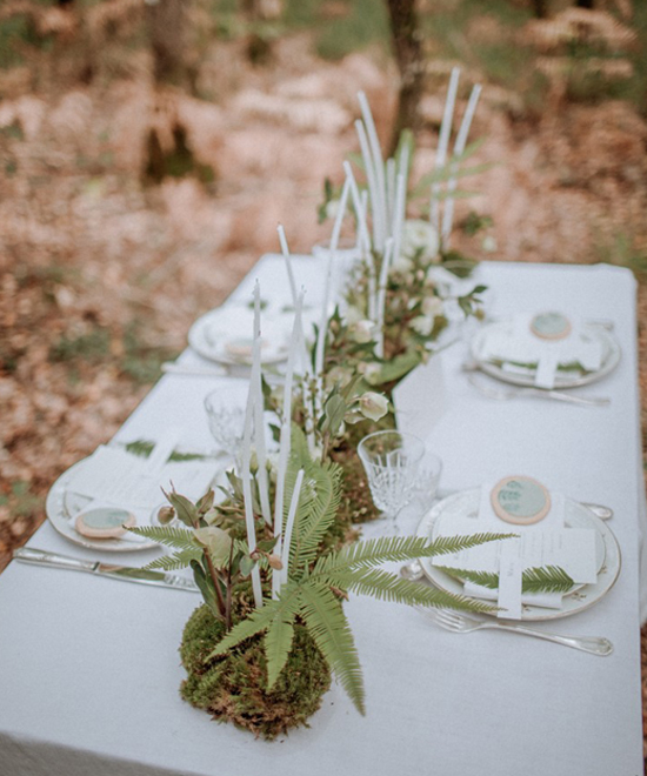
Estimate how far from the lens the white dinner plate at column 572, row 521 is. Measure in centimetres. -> About 136.8 cm from the camera.
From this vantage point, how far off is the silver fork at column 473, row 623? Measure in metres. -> 1.251 m from the camera.
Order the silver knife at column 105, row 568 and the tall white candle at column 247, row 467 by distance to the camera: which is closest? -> The tall white candle sits closer.
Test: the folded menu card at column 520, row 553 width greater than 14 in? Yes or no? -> No
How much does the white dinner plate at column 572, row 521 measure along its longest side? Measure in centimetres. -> Probably 23.3 cm.
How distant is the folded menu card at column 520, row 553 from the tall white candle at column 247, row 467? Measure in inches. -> They're about 15.3 in apart.
